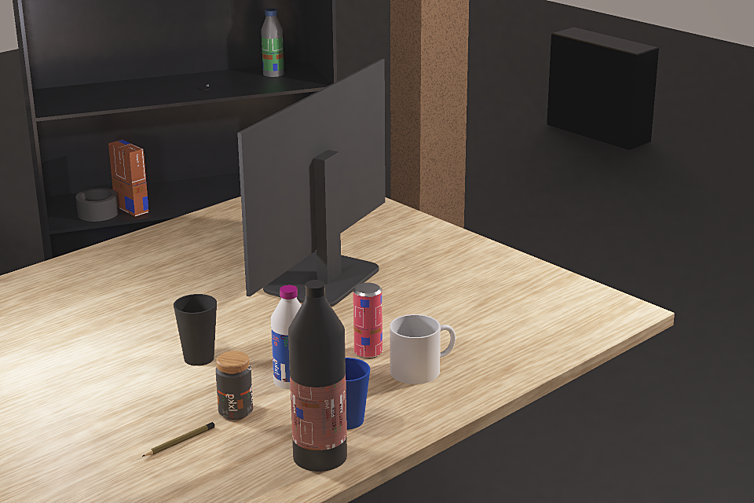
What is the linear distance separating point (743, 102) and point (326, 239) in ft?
11.95

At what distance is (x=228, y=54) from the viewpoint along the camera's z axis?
10.944 feet

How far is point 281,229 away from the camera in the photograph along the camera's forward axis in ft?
8.32

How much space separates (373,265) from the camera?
9.087 feet

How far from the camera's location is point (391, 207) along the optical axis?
3.08 meters

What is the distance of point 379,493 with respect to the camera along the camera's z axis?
3135mm

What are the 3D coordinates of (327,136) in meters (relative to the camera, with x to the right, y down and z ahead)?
(-0.098, -0.230, 2.623)

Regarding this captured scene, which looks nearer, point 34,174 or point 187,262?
point 187,262

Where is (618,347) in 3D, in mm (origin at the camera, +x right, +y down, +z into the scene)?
(457, 182, 2481)

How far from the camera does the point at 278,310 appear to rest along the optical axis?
2.28 m

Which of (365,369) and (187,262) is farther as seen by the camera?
(187,262)

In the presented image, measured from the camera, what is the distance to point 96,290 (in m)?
2.69

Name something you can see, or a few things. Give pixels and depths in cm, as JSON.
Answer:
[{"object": "bottle", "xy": [317, 383], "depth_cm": 202.7}, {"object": "monitor", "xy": [313, 186], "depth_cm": 261.3}]

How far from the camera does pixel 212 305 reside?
2407 millimetres

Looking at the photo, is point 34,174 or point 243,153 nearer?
point 243,153

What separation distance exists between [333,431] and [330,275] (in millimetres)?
664

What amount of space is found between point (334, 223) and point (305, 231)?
76 millimetres

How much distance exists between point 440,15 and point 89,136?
4.312ft
